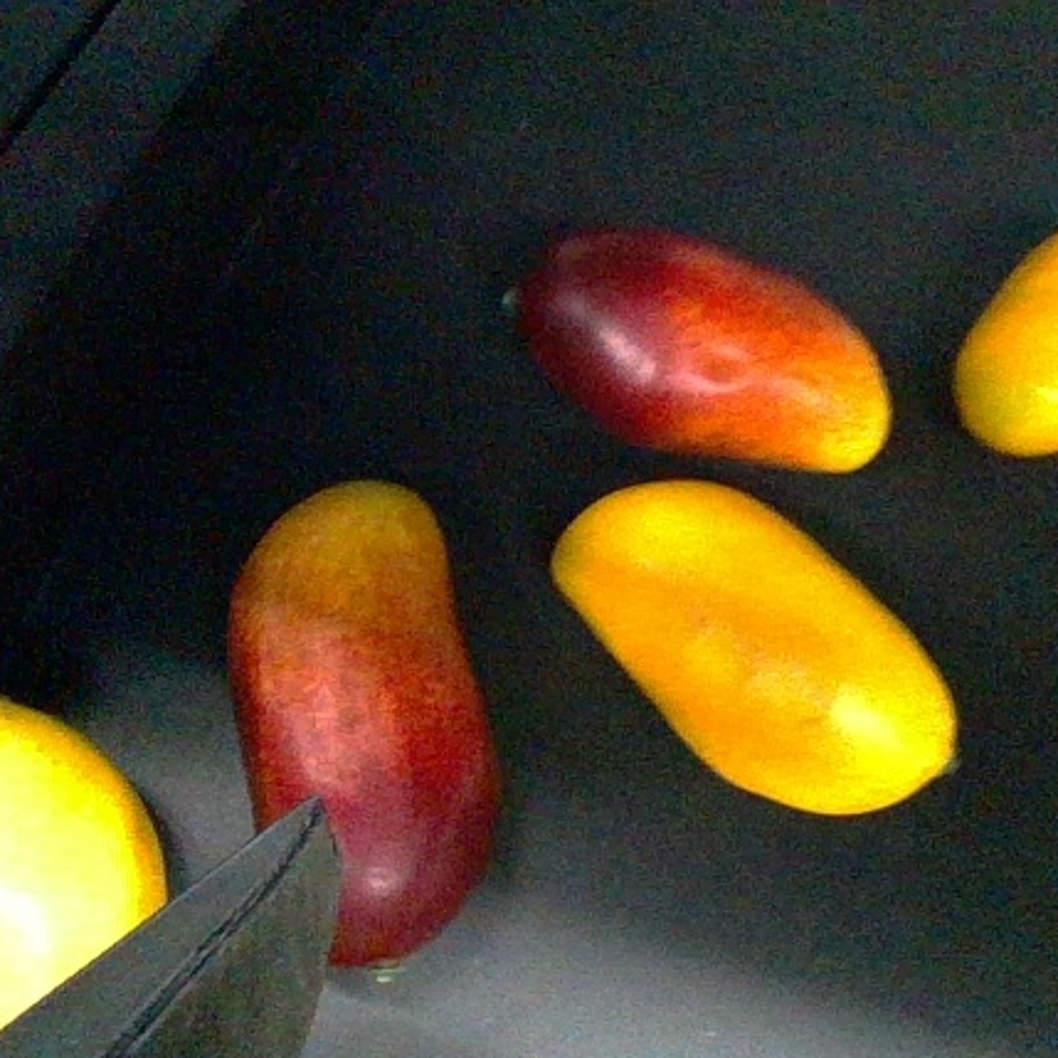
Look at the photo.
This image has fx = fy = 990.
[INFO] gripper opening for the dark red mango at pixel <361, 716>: 6 cm.
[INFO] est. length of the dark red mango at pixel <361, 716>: 12 cm.
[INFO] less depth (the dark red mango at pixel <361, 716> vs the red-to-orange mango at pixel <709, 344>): The dark red mango.
